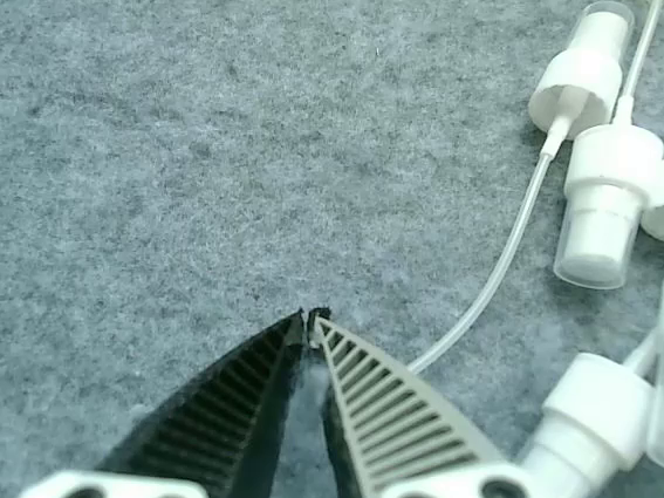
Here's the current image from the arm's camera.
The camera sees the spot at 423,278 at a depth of 6.0 inches.
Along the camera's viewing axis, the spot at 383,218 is 6.2 inches out.
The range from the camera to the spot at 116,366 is 5.7 inches.
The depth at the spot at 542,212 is 6.2 inches.
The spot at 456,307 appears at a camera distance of 5.8 inches.
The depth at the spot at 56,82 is 7.2 inches.
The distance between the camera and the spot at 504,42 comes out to 7.2 inches.
